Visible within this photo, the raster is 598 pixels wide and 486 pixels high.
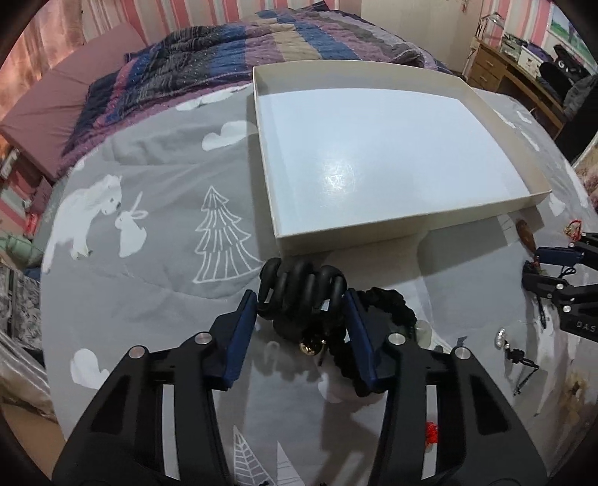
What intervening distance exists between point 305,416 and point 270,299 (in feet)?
0.27

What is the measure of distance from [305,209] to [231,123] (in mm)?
134

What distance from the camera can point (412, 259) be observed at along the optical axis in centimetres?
15.2

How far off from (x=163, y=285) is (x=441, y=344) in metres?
0.20

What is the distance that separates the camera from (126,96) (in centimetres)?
77.6

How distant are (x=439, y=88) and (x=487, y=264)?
0.29 metres

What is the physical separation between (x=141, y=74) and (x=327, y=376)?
157.7 cm

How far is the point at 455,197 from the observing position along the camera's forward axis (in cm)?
17.5

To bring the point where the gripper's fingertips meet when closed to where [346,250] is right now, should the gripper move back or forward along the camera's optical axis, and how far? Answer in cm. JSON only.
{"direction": "forward", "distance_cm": 2.6}

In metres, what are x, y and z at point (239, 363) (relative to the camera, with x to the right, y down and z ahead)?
(-0.023, 0.049, 0.079)

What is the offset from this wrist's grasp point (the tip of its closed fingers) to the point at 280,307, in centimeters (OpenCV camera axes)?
(-0.8, -0.3, -2.7)

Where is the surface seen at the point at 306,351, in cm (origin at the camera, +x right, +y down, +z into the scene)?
(0.4, 6.5, 12.2)

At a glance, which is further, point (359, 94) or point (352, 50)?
point (352, 50)

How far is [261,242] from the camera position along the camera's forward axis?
0.16m

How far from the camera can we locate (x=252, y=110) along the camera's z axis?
226mm

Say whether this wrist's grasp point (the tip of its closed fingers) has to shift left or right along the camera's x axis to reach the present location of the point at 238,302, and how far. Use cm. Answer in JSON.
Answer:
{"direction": "left", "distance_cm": 3.9}

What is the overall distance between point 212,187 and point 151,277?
0.09 m

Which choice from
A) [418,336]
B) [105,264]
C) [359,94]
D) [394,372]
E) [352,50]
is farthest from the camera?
[352,50]

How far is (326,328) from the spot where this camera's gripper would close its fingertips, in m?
0.03

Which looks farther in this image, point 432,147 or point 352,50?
point 352,50

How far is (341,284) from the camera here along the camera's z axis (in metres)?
0.11

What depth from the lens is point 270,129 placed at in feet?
0.69

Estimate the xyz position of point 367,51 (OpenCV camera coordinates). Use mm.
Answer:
(319, -870, 779)

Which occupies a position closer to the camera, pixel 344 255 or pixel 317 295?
pixel 317 295

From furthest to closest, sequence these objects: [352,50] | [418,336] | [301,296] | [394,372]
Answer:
[352,50] → [418,336] → [301,296] → [394,372]

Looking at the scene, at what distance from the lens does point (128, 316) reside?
0.443 feet

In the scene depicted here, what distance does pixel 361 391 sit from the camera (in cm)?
10.9
